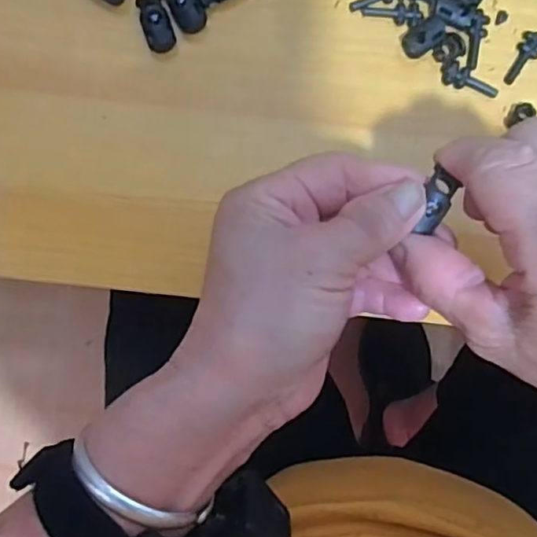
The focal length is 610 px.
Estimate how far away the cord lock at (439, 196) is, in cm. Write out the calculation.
Endpoints: (448, 172), (419, 235)
True size ≈ 2.7 cm
Size in the image = sqrt((448 - 419)^2 + (235 - 172)^2) = 69 px
Distance = focal length * true size / size in the image = 610 * 2.7 / 69 = 23.9 cm
